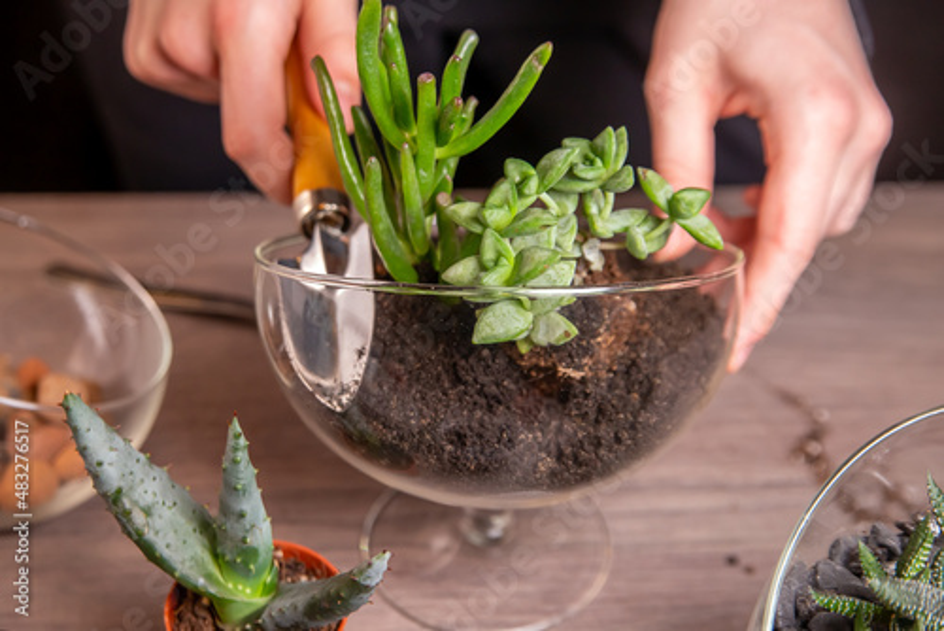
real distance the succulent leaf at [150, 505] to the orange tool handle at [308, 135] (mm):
186
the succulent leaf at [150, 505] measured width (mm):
21
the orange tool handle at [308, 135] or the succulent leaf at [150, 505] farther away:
orange tool handle
